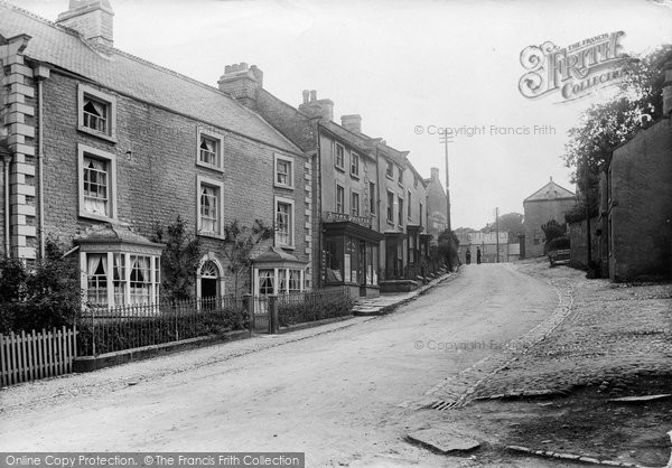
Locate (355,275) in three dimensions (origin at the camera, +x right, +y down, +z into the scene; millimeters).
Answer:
(949, 2034, 28969)

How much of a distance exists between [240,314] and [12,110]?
8001mm

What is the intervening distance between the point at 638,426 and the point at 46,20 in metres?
20.5

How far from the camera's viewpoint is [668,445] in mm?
5496

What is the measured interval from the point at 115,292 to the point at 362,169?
19195 mm

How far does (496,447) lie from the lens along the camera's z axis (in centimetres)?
607

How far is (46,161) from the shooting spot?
15.7m

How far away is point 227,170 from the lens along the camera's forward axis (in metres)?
22.4

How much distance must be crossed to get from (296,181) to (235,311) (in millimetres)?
10056

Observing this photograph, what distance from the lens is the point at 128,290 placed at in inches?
661

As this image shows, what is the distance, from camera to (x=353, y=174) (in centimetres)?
3195

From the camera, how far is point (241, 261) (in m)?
22.5

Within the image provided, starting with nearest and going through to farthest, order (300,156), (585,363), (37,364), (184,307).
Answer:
1. (585,363)
2. (37,364)
3. (184,307)
4. (300,156)

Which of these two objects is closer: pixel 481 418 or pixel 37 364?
pixel 481 418

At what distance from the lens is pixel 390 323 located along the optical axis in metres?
19.3

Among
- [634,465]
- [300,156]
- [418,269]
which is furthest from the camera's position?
[418,269]

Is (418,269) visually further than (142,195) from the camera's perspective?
Yes

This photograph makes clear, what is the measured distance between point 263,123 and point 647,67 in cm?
2265

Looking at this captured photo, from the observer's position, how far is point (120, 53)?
21.6 meters

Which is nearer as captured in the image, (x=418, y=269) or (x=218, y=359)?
(x=218, y=359)

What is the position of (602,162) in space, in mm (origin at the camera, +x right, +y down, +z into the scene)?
(18189, -4863, 40906)

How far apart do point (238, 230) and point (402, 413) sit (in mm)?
15491

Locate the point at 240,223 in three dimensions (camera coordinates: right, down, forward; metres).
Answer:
(-3.65, -0.41, 22.80)
